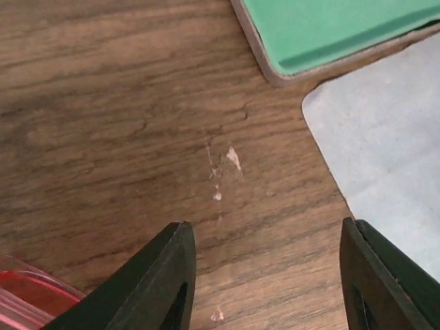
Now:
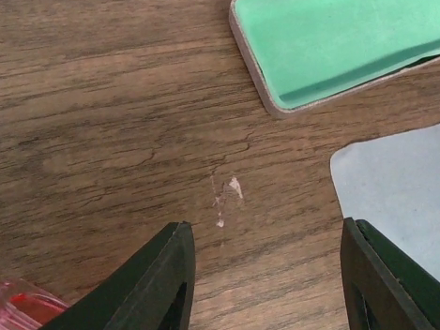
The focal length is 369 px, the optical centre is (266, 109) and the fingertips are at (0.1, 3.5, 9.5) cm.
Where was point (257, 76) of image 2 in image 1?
[255, 41]
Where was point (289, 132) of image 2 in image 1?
[289, 100]
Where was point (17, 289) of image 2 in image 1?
[3, 266]
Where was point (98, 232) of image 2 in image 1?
[88, 207]
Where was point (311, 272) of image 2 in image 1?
[312, 245]
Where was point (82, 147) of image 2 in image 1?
[69, 118]
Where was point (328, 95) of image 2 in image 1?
[331, 60]
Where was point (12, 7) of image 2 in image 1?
out of view
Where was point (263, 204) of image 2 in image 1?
[262, 176]
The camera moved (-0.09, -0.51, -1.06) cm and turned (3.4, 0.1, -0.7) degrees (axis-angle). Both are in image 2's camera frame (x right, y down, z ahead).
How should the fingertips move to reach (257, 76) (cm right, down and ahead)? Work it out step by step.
In image 1: (255, 41)
Lens distortion: small
With the camera's turn undone = (255, 41) rotated by (-3.4, -0.1, 0.7) degrees = (255, 63)
Parallax in y = 63 - 76 = -13 px
Pixels from centre = 63 - 109 = -46 px
Depth = (focal length * move down - pixels from centre * move ahead) / parallax = (369 * (-0.51) - (-46) * (-1.06)) / (-13) = (-188.19 - 48.76) / (-13) = -236.95 / (-13) = 18.2 cm
Right of the camera = (x - centre x) * depth / focal length = (257 - 266) * 18.2 / 369 = -0.4 cm
Down from the camera = (y - centre y) * depth / focal length = (76 - 109) * 18.2 / 369 = -1.6 cm
Offset = (right, down, depth) - fingertips = (-0.4, -1.6, 18.2) - (0.1, 3.5, 9.5) = (-0.5, -5.1, 8.7) cm
Between the fingers? no
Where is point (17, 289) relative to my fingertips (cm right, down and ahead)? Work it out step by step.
In image 1: (3, 266)
Lens distortion: small
With the camera's turn undone = (3, 266) rotated by (-3.4, -0.1, 0.7) degrees = (-7, 289)
Parallax in x = -7 - 17 = -24 px
Pixels from centre = -7 - 266 = -273 px
Depth = (focal length * move right - pixels from centre * move ahead) / parallax = (369 * (-0.09) - (-273) * (-1.06)) / (-24) = (-33.21 - 289.38) / (-24) = -322.59 / (-24) = 13.4 cm
Right of the camera ≈ -9.2 cm
Down from the camera ≈ 6.6 cm
Offset = (right, down, depth) - fingertips = (-9.2, 6.6, 13.4) - (0.1, 3.5, 9.5) = (-9.3, 3.1, 3.9) cm
Between the fingers? no
